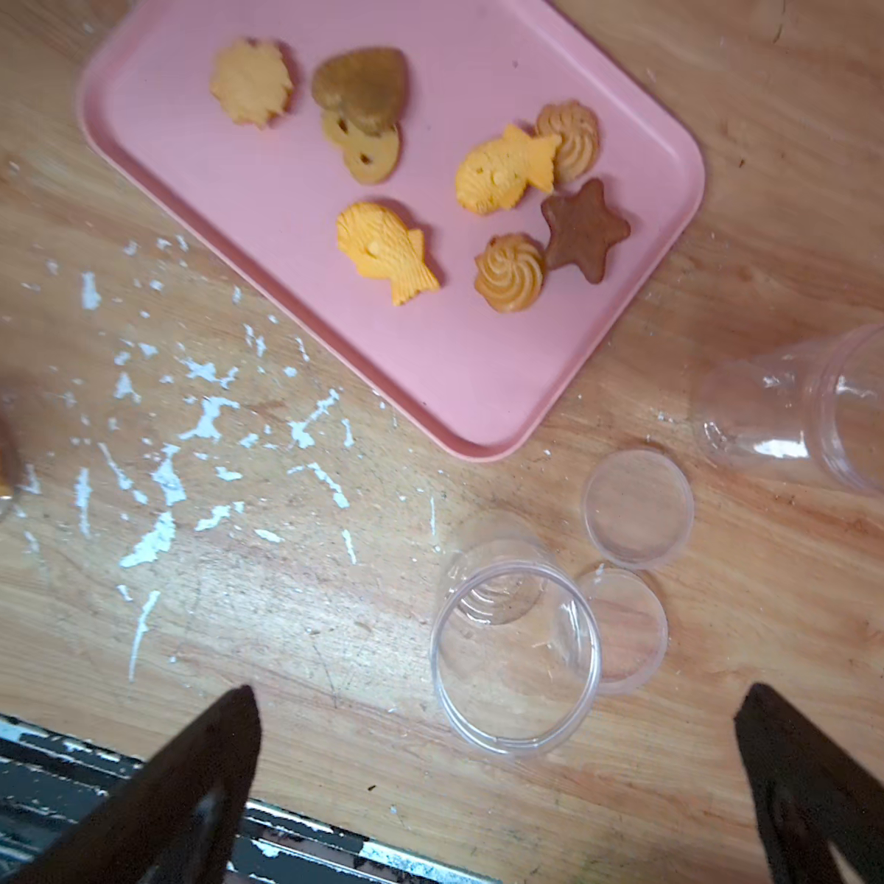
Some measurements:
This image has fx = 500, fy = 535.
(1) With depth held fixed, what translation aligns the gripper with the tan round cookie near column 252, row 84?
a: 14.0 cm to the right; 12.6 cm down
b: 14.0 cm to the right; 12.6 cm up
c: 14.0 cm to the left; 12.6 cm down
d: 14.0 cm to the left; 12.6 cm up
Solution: d
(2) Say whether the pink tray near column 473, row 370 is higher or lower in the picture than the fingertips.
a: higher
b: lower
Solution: a
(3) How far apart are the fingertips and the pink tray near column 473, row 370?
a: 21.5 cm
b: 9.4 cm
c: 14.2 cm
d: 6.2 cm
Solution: a
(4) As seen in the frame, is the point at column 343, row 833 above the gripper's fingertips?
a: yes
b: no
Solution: b
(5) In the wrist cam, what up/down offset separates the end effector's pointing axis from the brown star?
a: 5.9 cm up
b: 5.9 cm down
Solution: a
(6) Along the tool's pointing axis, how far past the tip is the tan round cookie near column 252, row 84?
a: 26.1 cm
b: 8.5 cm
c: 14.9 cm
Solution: a
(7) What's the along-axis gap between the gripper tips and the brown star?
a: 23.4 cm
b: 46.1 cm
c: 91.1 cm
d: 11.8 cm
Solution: a
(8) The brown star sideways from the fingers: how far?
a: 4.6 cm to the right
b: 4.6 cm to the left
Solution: a
